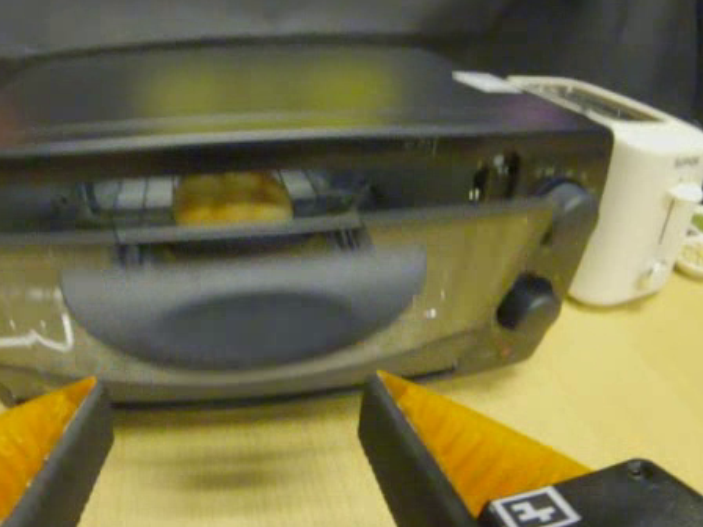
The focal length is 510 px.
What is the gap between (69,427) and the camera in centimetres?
10.8

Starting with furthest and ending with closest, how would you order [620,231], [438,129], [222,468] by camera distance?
[620,231], [222,468], [438,129]

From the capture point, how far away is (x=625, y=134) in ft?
0.97

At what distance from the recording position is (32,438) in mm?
100

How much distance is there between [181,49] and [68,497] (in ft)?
1.72

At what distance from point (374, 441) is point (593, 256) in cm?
28.6

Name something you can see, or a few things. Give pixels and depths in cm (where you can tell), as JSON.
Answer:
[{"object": "door", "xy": [226, 300]}, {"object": "toaster oven", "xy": [242, 221]}, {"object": "white toaster", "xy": [642, 190], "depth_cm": 30.7}]

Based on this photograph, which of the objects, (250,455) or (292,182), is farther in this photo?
(250,455)

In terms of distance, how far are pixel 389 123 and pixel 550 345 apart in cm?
23.7

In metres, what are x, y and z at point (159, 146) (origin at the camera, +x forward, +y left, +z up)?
(0.159, 0.063, 0.044)

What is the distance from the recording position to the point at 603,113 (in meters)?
0.39

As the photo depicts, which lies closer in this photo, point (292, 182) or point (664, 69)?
point (292, 182)

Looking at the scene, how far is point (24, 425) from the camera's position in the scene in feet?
0.34

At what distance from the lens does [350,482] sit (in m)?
0.24

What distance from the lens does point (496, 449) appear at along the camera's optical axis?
11.0 centimetres

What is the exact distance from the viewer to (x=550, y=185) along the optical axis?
215mm

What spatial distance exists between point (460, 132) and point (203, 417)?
0.713 ft

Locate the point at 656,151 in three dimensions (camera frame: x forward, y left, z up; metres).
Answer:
(0.288, -0.206, 0.073)
